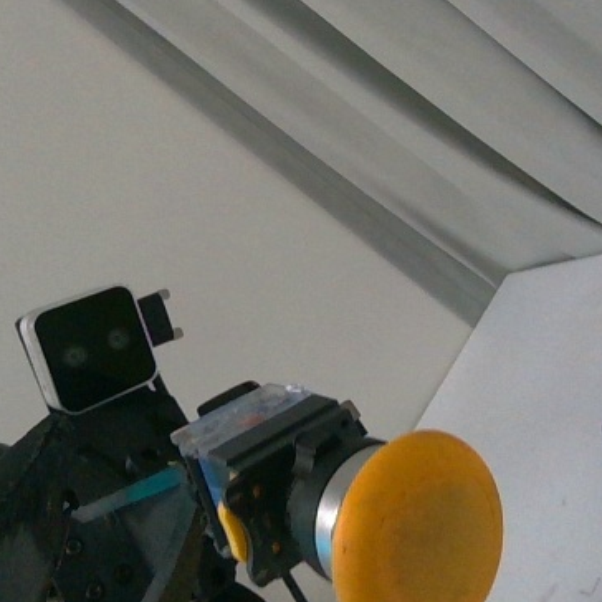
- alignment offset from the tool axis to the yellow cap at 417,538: right by 1.1 in / down by 2.1 in
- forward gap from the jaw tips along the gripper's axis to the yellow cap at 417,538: 0.8 in
